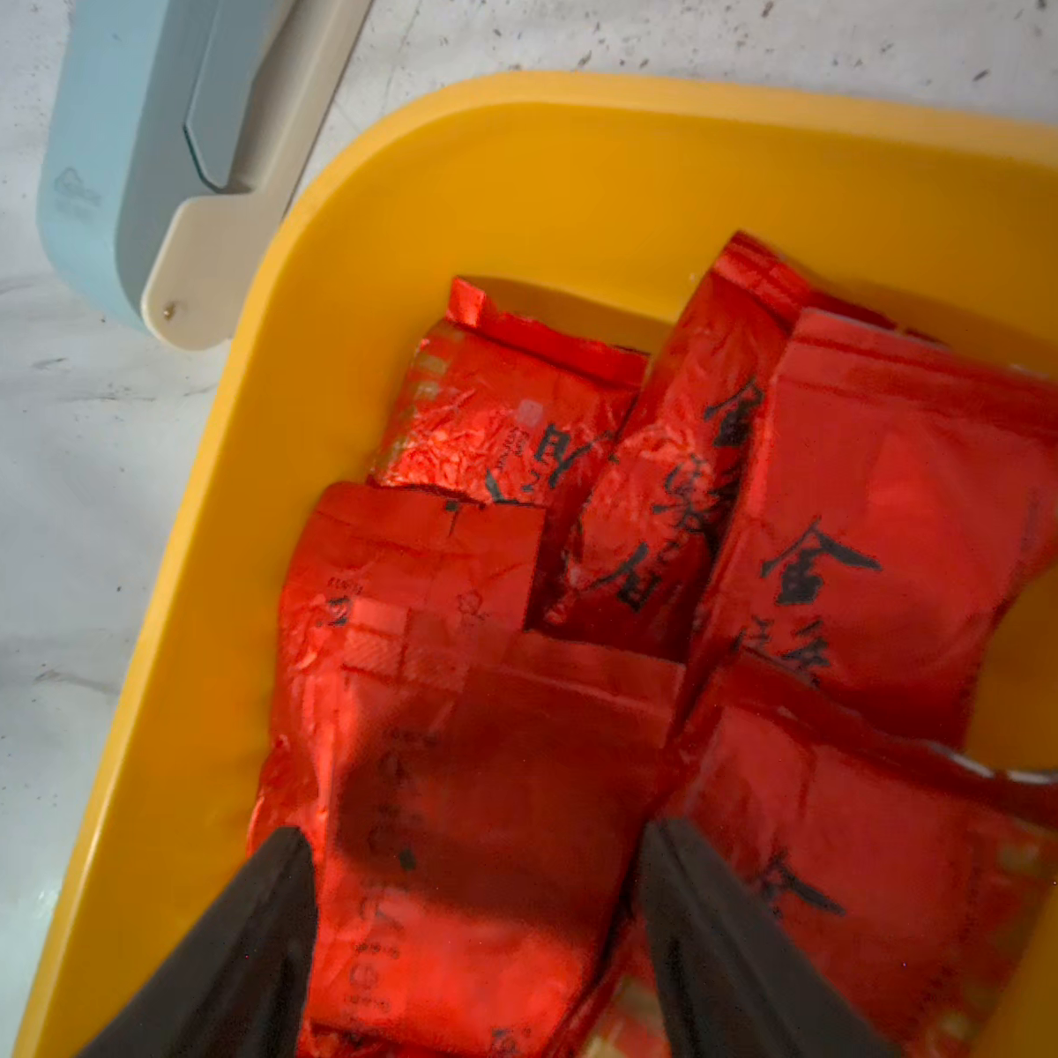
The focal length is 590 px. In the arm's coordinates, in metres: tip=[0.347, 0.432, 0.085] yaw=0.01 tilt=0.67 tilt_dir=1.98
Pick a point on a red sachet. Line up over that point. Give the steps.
Red sachet: at (935, 472)
Spot straight below the gripper: (500, 825)
Error right in the image ≈ 0.071 m
Error up in the image ≈ 0.057 m
Image right, in the arm's axes = (cos(yaw), sin(yaw)) = (cos(0.01), sin(0.01)) = (1.000, 0.010)
Image up, in the arm's axes = (-sin(yaw), cos(yaw)) = (-0.010, 1.000)
Move = error right * image right + error up * image up = 0.071 * (1.000, 0.010) + 0.057 * (-0.010, 1.000) = (0.070, 0.058) m
Target = tip + move = (0.347, 0.432) + (0.070, 0.058) = (0.417, 0.490) m
Distance to move = sqrt(0.070^2 + 0.058^2) = 0.091 m
Lined up before the move (within 0.02 m)? 0.091 >= 0.02, so no
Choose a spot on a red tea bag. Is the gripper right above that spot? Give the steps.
Red tea bag: at (505, 424)
Spot straight below the gripper: (500, 825)
Error right in the image ≈ -0.004 m
Error up in the image ≈ 0.076 m
Image right, in the arm's axes = (cos(yaw), sin(yaw)) = (cos(0.01), sin(0.01)) = (1.000, 0.010)
Image up, in the arm's axes = (-sin(yaw), cos(yaw)) = (-0.010, 1.000)
Move = error right * image right + error up * image up = -0.004 * (1.000, 0.010) + 0.076 * (-0.010, 1.000) = (-0.005, 0.076) m
Target = tip + move = (0.347, 0.432) + (-0.005, 0.076) = (0.342, 0.508) m
Distance to move = sqrt((-0.005)^2 + 0.076^2) = 0.076 m
Lined up (within 0.02 m)? 0.076 >= 0.02, so no
